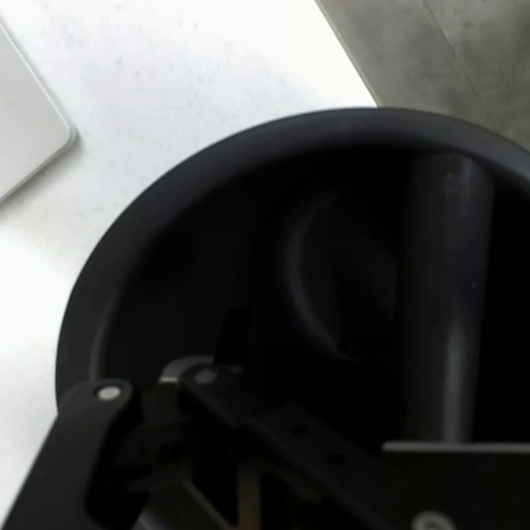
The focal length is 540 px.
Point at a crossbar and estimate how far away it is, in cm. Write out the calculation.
Location: (447, 294)
Edges: (402, 294), (484, 301)
Size in the image = sqrt((484 - 402)^2 + (301 - 294)^2) = 82 px
True size ≈ 2.4 cm
Depth = focal length * true size / size in the image = 540 * 2.4 / 82 = 15.8 cm
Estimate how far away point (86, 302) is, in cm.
15.6
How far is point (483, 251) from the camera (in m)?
0.16
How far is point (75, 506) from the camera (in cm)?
7.9
